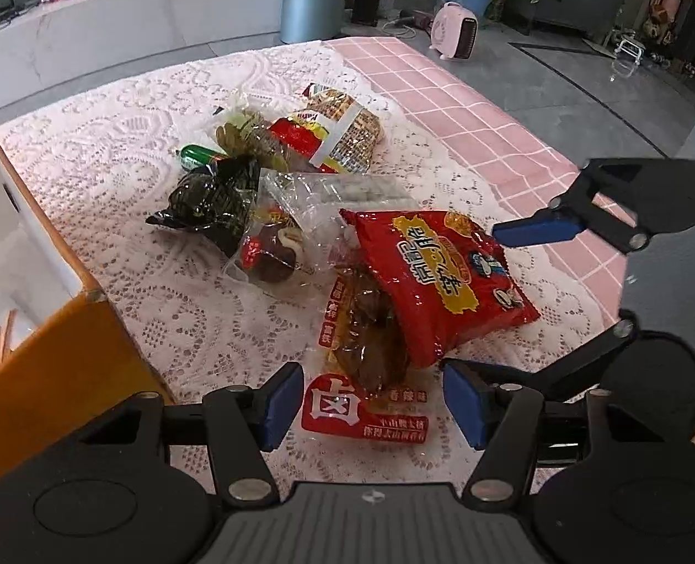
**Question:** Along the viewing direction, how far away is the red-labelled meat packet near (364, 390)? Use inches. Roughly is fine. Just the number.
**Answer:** 8

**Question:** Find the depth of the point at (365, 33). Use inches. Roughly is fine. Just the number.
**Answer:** 63

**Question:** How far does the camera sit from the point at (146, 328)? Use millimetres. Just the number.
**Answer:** 213

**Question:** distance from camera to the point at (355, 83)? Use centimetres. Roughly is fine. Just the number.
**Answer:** 41

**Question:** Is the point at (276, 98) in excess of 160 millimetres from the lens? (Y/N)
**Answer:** Y.

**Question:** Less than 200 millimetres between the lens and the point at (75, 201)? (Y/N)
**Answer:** N.

